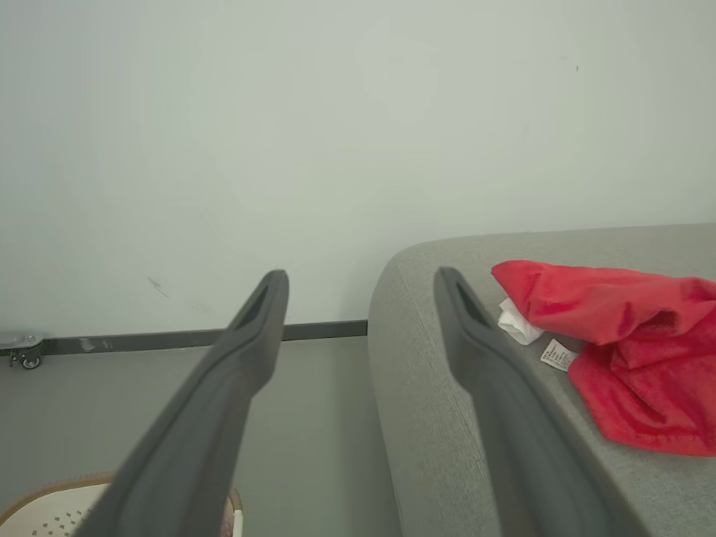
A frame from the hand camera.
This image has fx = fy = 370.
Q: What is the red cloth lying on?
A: the grey seat
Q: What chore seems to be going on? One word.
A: tidying
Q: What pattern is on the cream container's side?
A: small holes
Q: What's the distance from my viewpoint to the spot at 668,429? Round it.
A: 25 cm.
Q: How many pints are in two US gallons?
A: 16 pints
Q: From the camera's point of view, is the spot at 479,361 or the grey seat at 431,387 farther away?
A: The grey seat at 431,387.
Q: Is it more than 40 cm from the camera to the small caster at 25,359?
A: Yes.
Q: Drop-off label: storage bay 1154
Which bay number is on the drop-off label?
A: bay 1154
